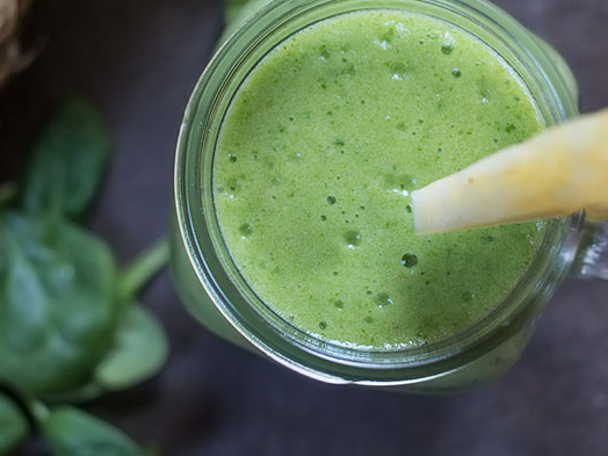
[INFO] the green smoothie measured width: 6.6 centimeters
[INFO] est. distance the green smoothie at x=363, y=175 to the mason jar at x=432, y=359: 3.8 centimeters
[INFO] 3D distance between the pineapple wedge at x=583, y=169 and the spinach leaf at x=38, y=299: 15.2 centimeters
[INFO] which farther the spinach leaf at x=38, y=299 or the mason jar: the spinach leaf
